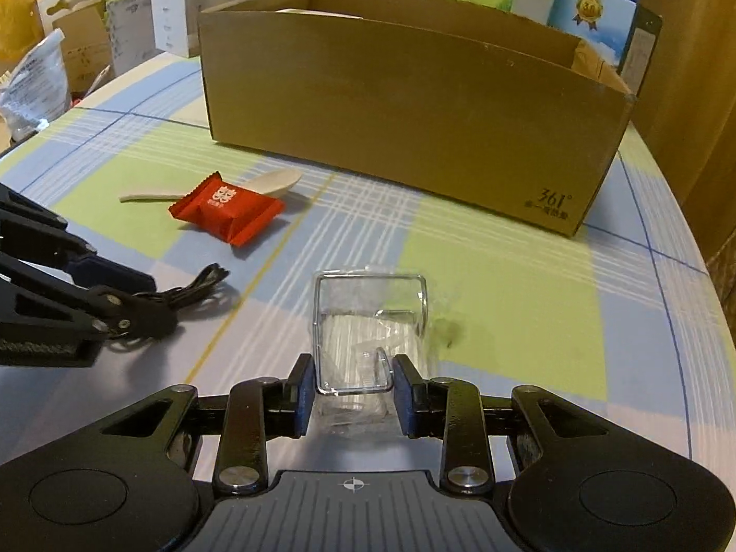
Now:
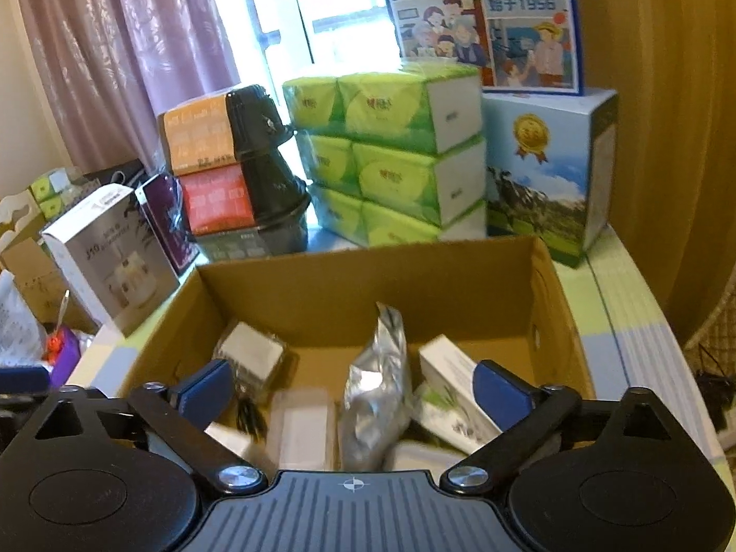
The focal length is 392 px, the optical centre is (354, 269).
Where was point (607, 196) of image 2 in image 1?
[634, 89]
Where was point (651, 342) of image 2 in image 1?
[651, 182]
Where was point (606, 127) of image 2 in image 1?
[648, 30]
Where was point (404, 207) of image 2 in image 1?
hidden
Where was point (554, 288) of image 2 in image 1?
[591, 53]
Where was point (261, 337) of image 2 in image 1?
hidden
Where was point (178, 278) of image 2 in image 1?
hidden
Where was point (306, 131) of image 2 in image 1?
out of view
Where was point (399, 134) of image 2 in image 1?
out of view
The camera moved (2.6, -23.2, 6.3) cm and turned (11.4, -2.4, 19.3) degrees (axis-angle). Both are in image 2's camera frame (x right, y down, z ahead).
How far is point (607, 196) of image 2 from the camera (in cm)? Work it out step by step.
Match in image 1: (634, 89)
Lens distortion: too large to triangulate
Depth: about 43.5 cm
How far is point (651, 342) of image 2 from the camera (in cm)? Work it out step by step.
Match in image 1: (651, 182)
Lens distortion: too large to triangulate
Depth: about 32.2 cm
